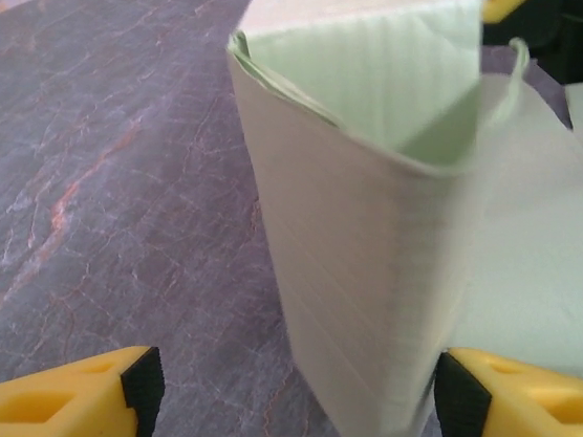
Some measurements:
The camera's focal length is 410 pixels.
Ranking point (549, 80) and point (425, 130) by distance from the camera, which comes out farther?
Point (549, 80)
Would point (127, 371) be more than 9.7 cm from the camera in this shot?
Nope
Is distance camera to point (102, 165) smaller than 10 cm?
Nope
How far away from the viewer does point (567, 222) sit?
About 17.9 cm
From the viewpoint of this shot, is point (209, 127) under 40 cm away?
Yep
